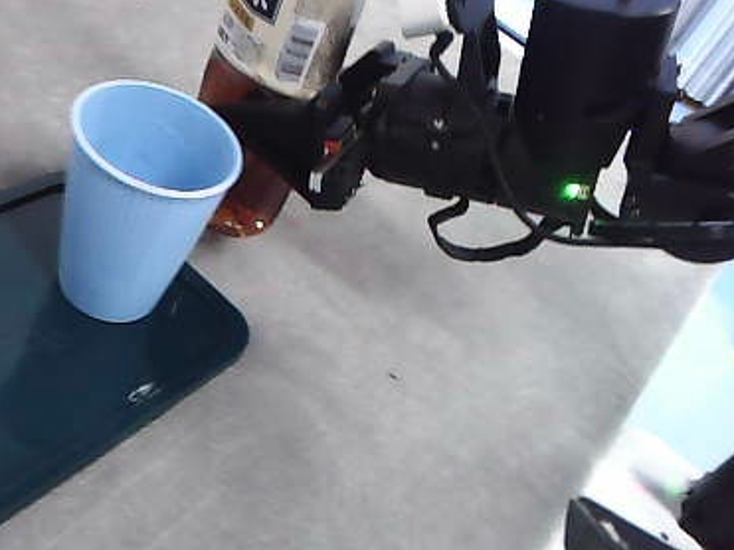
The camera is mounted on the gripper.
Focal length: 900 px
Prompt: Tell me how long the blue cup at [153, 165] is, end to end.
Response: Approximately 0.124 m

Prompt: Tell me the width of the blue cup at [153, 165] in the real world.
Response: Approximately 0.072 m

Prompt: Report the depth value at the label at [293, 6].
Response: Approximately 0.440 m

